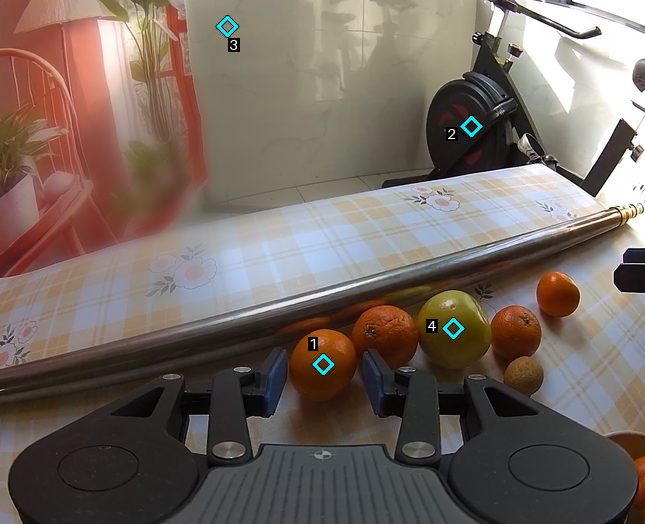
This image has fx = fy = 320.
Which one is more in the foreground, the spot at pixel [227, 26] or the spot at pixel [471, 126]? The closer one is the spot at pixel [227, 26].
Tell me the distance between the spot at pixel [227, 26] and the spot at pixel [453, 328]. It's about 1.185 meters.
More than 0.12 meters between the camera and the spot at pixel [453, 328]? Yes.
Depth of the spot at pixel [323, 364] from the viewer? That's 0.157 meters.
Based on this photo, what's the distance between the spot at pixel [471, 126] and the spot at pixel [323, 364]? roughly 1.172 meters
